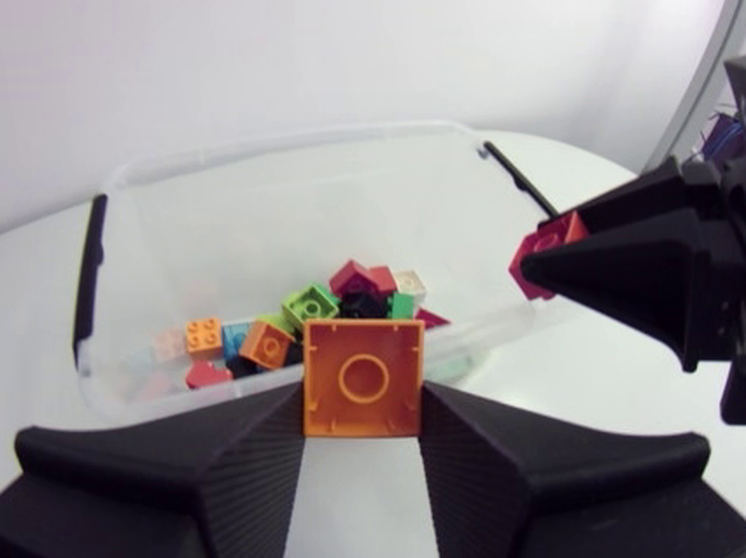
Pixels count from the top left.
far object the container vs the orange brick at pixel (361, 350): the container
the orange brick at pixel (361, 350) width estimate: 3 cm
